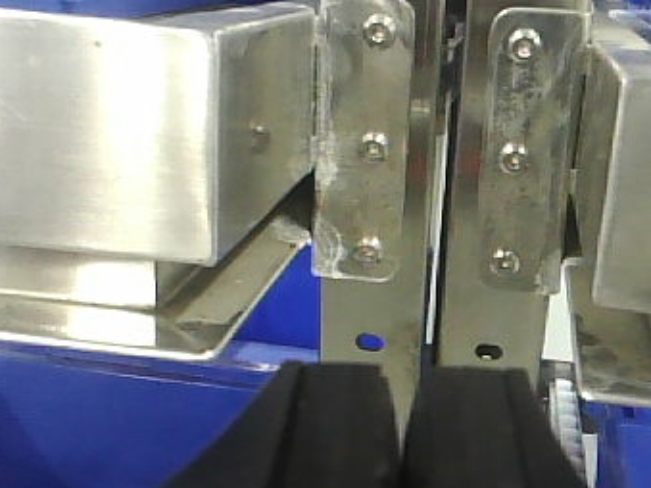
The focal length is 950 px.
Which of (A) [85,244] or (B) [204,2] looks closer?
(A) [85,244]

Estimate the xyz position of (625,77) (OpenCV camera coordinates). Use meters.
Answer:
(0.081, -0.045, 0.253)

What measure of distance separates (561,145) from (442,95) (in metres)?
0.053

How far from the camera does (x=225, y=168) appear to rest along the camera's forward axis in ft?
0.918

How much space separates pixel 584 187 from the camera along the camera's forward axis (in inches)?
12.85

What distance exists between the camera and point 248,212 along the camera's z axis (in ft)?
1.018

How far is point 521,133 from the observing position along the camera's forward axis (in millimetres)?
382

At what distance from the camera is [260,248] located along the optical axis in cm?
38.0

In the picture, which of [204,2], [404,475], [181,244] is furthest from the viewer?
[204,2]

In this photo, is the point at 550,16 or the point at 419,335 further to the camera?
the point at 419,335

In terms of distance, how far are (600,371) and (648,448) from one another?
0.559m

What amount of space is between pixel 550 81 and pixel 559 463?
29.8cm

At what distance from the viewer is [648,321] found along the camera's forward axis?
1.042ft

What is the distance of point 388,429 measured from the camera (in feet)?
0.337

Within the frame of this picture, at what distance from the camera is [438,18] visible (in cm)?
36.7

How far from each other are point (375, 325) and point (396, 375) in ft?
0.079

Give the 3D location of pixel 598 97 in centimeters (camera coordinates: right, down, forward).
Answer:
(9.0, -4.9, 30.7)

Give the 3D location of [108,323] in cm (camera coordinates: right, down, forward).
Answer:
(-6.9, 2.5, 30.7)

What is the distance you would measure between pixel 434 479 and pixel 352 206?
0.314 meters

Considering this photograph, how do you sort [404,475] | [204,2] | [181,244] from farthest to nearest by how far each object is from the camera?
1. [204,2]
2. [181,244]
3. [404,475]

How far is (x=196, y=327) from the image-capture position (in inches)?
12.13

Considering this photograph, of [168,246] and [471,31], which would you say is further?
[471,31]
